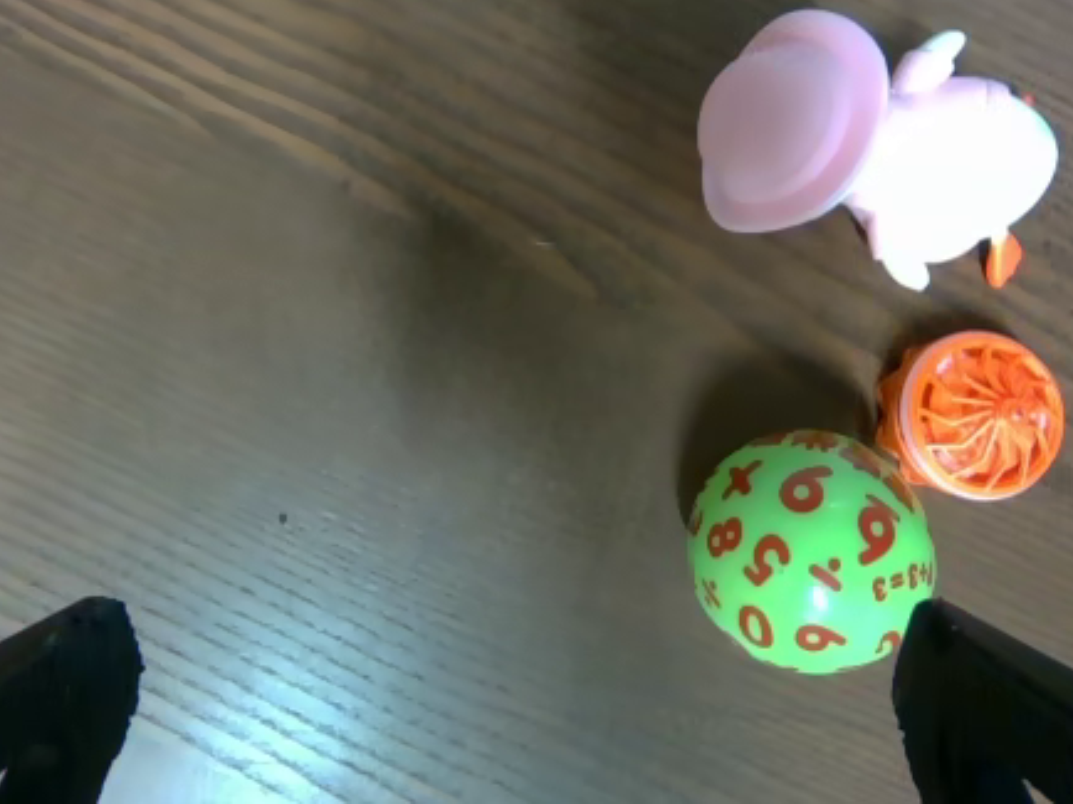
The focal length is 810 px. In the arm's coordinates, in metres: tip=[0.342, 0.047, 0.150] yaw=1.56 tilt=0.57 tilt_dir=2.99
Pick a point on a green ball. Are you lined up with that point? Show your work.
Green ball: pixel (812, 555)
Spot straight below the gripper: (451, 521)
Offset right in the image ≈ 0.087 m
Offset up in the image ≈ -0.002 m
Image right, in the arm's axes = (cos(yaw), sin(yaw)) = (cos(1.56), sin(1.56)) = (0.011, 1.000)
Image up, in the arm's axes = (-sin(yaw), cos(yaw)) = (-1.000, 0.011)
Move = offset right × image right + offset up × image up = 0.087 × (0.011, 1.000) + (-0.002) × (-1.000, 0.011) = (0.003, 0.087) m
Target = tip + move = (0.342, 0.047) + (0.003, 0.087) = (0.345, 0.134) m
Distance to move = √(0.003² + 0.087²) = 0.087 m
Lined up (within 0.02 m)? 0.087 ≥ 0.02, so no
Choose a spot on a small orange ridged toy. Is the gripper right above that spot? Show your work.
Small orange ridged toy: pixel (972, 397)
Spot straight below the gripper: (451, 521)
Offset right in the image ≈ 0.158 m
Offset up in the image ≈ 0.041 m
Image right, in the arm's axes = (cos(yaw), sin(yaw)) = (cos(1.56), sin(1.56)) = (0.011, 1.000)
Image up, in the arm's axes = (-sin(yaw), cos(yaw)) = (-1.000, 0.011)
Move = offset right × image right + offset up × image up = 0.158 × (0.011, 1.000) + 0.041 × (-1.000, 0.011) = (-0.039, 0.158) m
Target = tip + move = (0.342, 0.047) + (-0.039, 0.158) = (0.303, 0.205) m
Distance to move = √((-0.039)² + 0.158²) = 0.163 m
Lined up (within 0.02 m)? 0.163 ≥ 0.02, so no
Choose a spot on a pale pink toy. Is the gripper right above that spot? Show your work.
Pale pink toy: pixel (923, 147)
Spot straight below the gripper: (451, 521)
Offset right in the image ≈ 0.136 m
Offset up in the image ≈ 0.113 m
Image right, in the arm's axes = (cos(yaw), sin(yaw)) = (cos(1.56), sin(1.56)) = (0.011, 1.000)
Image up, in the arm's axes = (-sin(yaw), cos(yaw)) = (-1.000, 0.011)
Move = offset right × image right + offset up × image up = 0.136 × (0.011, 1.000) + 0.113 × (-1.000, 0.011) = (-0.112, 0.137) m
Target = tip + move = (0.342, 0.047) + (-0.112, 0.137) = (0.230, 0.184) m
Distance to move = √((-0.112)² + 0.137²) = 0.177 m
Lined up (within 0.02 m)? 0.177 ≥ 0.02, so no
